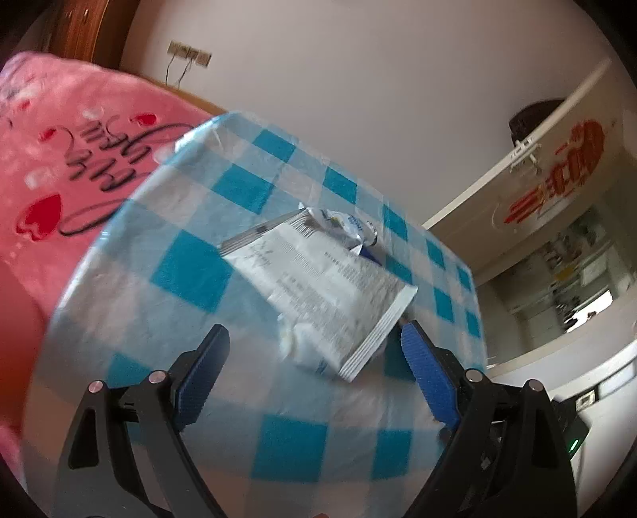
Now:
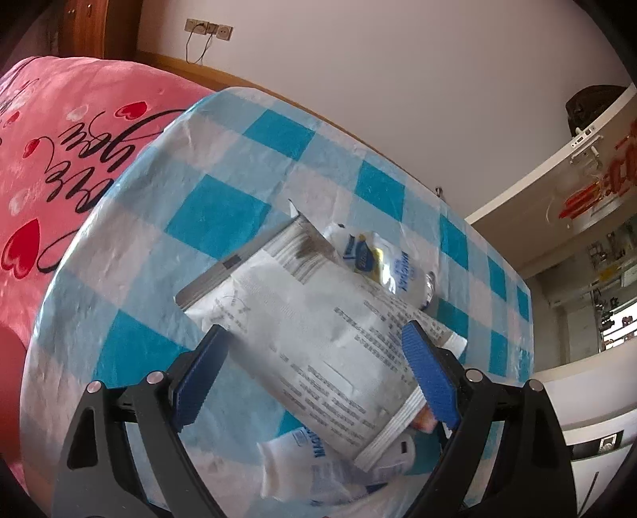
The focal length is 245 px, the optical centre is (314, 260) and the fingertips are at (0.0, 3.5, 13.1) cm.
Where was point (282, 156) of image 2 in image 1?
[278, 159]
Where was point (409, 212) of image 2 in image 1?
[360, 200]
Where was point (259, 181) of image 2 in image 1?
[265, 171]
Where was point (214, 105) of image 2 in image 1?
[231, 122]
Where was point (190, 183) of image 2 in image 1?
[224, 167]
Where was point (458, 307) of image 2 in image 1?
[402, 263]
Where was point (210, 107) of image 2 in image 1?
[228, 123]
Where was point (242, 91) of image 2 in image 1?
[245, 115]
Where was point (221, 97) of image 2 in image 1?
[234, 117]
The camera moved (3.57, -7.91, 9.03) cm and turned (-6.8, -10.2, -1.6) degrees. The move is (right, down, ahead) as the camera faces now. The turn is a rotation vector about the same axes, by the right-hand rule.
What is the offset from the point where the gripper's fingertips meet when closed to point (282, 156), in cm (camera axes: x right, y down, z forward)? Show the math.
In image 1: (278, 159)
Lens distortion: small
Without the rotation = (278, 159) rotated by (6.8, 10.2, 1.6) degrees = (324, 124)
Parallax in x = 324 - 282 = 42 px
Pixels from centre = 324 - 314 = 10 px
Depth = (focal length * move right - pixels from centre * move ahead) / parallax = (245 * 3.57 - 10 * 9.03) / 42 = (874.65 - 90.3) / 42 = 784.35 / 42 = 18.7 cm
Right of the camera: about -2.7 cm
Down from the camera: about -8.5 cm
Offset = (right, down, depth) - fingertips = (-2.7, -8.5, 18.7) - (0.0, 3.5, 13.1) = (-2.7, -12.0, 5.6) cm
Would the fingertips close on that exact spot? no
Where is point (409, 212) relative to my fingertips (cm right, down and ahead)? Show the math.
In image 1: (360, 200)
Lens distortion: small
Without the rotation = (360, 200) rotated by (6.8, 10.2, 1.6) degrees = (412, 166)
Parallax in y = 166 - 212 = -46 px
Pixels from centre = 166 - 260 = -94 px
Depth = (focal length * move down - pixels from centre * move ahead) / parallax = (245 * (-7.91) - (-94) * 9.03) / (-46) = (-1937.95 - (-848.82)) / (-46) = -1089.13 / (-46) = 23.7 cm
Right of the camera: about 9.8 cm
Down from the camera: about -4.9 cm
Offset = (right, down, depth) - fingertips = (9.8, -4.9, 23.7) - (0.0, 3.5, 13.1) = (9.8, -8.4, 10.6) cm
Would the fingertips close on that exact spot? no
